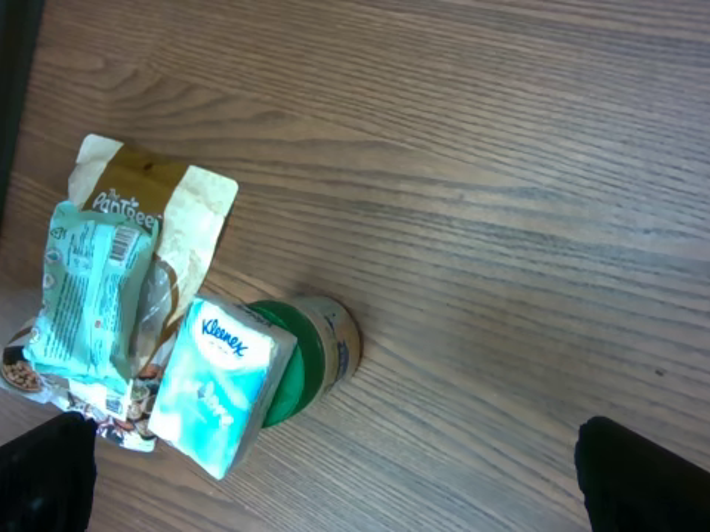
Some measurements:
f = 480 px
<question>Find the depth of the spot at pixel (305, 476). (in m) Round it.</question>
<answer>0.33 m.</answer>
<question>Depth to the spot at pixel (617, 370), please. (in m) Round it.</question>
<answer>0.26 m.</answer>
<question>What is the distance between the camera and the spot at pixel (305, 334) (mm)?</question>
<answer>251 mm.</answer>
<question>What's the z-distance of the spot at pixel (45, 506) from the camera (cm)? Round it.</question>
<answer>8 cm.</answer>
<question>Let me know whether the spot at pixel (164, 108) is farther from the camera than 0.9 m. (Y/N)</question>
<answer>N.</answer>
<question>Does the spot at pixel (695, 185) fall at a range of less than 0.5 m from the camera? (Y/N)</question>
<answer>Y.</answer>
